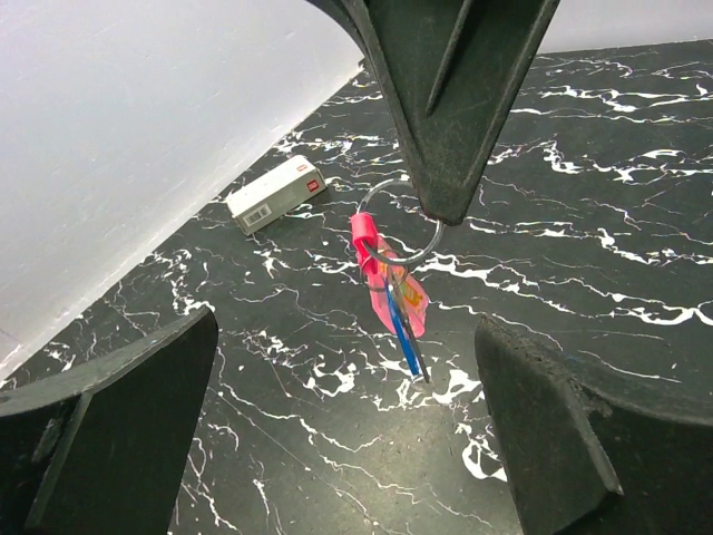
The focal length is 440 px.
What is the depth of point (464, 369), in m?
0.298
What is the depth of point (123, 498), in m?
0.090
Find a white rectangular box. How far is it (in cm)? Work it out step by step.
Location: (295, 181)
Opposite edges: (235, 217), (316, 169)
Size in pixels = √((316 − 235)² + (217 − 169)²) = 94 px
Actual size ≈ 10.9 cm
Depth = focal length × actual size ÷ size in pixels = 440 × 10.9 ÷ 94 = 51.0 cm
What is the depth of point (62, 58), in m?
0.499
